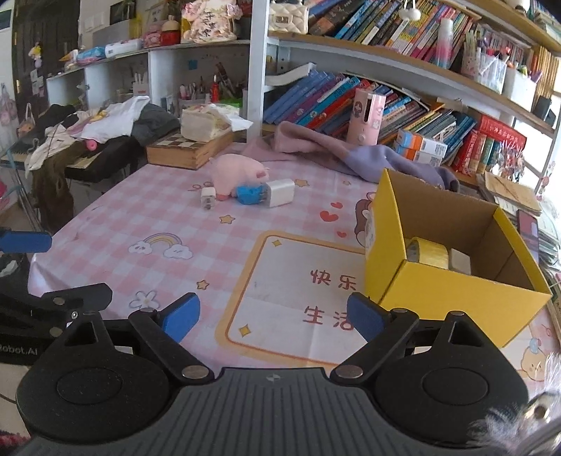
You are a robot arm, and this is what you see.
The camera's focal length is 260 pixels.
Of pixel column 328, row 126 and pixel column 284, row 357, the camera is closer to pixel column 284, row 357.
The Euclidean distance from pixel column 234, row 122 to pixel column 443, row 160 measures 616 mm.
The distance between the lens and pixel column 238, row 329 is 275 mm.
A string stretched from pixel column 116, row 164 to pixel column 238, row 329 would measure 610 mm.
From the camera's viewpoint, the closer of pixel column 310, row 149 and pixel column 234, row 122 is pixel column 234, row 122.
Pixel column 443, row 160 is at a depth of 654 mm.
